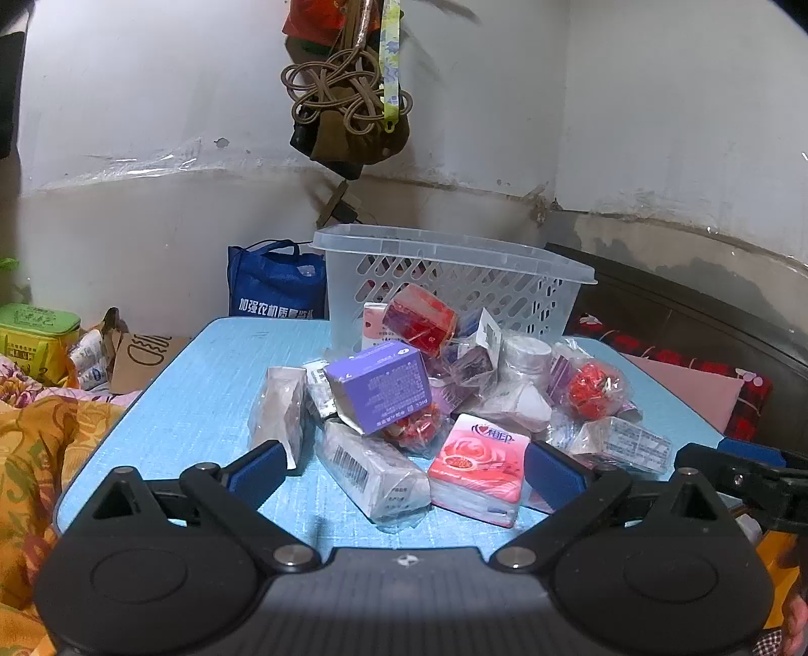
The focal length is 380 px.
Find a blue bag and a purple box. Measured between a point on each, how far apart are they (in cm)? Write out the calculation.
Blue bag: pixel (275, 288), depth ≈ 87.4 cm
Purple box: pixel (382, 386), depth ≈ 22.9 cm
Difference across the image ≈ 34.4 cm
Depth difference = 87.4 - 22.9 = 64.5 cm
Straight-line distance = √(difference across the image² + depth difference²) = √(34.4² + 64.5²) = 73.1 cm
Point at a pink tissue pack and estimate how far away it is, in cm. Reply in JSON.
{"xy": [477, 467], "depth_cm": 20.9}
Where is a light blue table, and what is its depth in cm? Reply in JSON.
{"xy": [202, 394], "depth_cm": 29.7}
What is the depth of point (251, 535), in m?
0.064
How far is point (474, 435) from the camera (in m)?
0.235
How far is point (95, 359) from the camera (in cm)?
73.7
